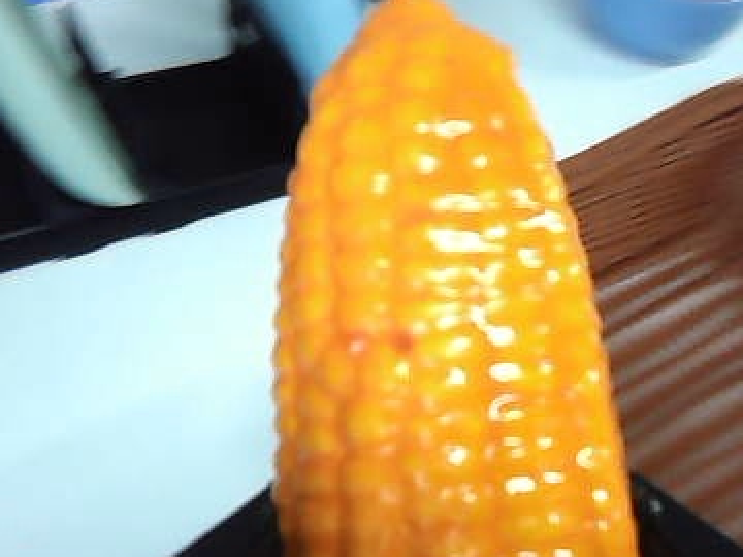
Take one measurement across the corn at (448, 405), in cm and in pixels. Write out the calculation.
Physical size ~ 3.9 cm
Edges: (277, 413), (611, 398)
Size in the image = sqrt((611 - 277)**2 + (413 - 398)**2) = 334 px
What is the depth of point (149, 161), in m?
0.533
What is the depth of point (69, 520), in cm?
41.9
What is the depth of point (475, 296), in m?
0.102
